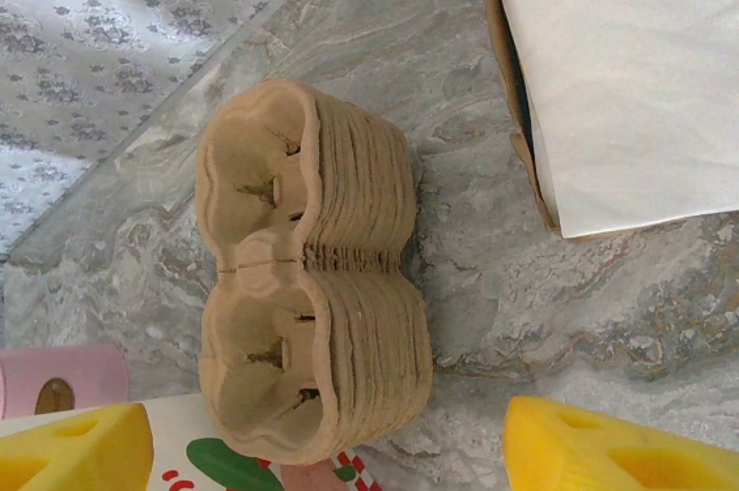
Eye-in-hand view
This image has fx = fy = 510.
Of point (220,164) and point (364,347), point (364,347) is lower.
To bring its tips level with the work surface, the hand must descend 26.0 centimetres.
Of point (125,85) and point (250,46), point (125,85) is higher.
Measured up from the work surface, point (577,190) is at 5.6 centimetres.
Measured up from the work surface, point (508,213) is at 0.0 centimetres.
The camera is 33.6 centimetres above the work surface.
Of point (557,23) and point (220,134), point (557,23) is lower.
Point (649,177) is 5.2 centimetres above the work surface.
